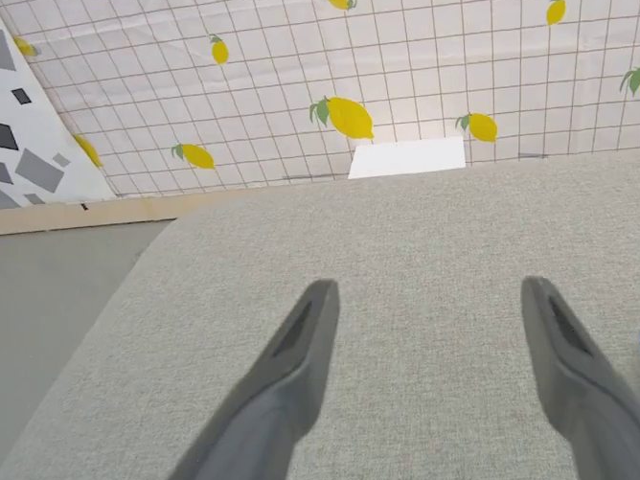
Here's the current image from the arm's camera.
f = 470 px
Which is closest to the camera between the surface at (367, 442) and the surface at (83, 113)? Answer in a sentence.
The surface at (367, 442) is closer.
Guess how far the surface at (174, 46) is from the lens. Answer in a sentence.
That's 0.918 meters.
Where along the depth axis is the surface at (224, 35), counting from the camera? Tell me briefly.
0.888 meters or so.
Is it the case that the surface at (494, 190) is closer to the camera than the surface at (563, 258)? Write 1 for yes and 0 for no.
0
